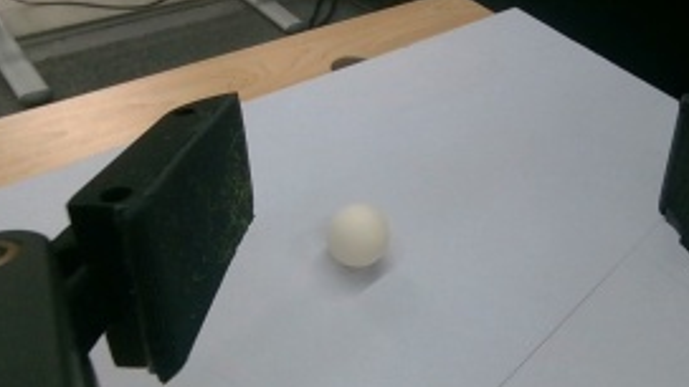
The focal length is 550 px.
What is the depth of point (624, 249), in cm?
41.4
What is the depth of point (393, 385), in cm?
30.0
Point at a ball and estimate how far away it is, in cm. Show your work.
Position in the image: (358, 236)
Edge pixels: (358, 203), (358, 269)
Size in the image = 269 - 203 = 66 px
Actual size ≈ 4.0 cm
Depth = focal length * actual size / size in the image = 550 * 4.0 / 66 = 33.3 cm
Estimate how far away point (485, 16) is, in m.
0.715
